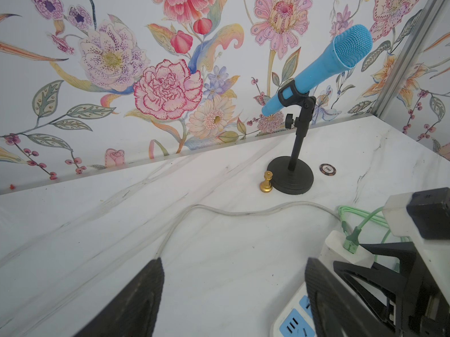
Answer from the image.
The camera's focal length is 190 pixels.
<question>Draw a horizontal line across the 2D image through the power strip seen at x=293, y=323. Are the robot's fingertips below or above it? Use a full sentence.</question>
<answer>The robot's fingertips appear above the power strip seen at x=293, y=323 in the 2D image.</answer>
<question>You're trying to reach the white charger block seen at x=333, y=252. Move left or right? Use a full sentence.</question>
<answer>Aligning the TCP with the white charger block seen at x=333, y=252 requires a shift to the right.</answer>
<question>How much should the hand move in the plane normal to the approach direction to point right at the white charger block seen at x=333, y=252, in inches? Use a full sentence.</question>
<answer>The sideways and vertical offset from the gripper's axis to the white charger block seen at x=333, y=252 is 5.2 inches right and 5.1 inches down.</answer>
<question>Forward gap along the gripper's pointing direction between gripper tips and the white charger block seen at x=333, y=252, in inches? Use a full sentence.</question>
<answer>Along the gripper's pointing direction, the white charger block seen at x=333, y=252 lies ahead of the fingertips by 4.5 inches.</answer>
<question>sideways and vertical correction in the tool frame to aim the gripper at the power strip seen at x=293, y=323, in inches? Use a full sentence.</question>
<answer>To line the gripper up with the power strip seen at x=293, y=323 in its own frame, it should move 3.0 inches right and 7.9 inches down.</answer>
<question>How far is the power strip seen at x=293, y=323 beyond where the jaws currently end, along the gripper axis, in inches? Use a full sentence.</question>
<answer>Measured along the approach axis, the fingertips are short of the power strip seen at x=293, y=323 by 2.8 inches.</answer>
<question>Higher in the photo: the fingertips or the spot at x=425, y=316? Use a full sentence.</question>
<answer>The fingertips are higher in the photo.</answer>
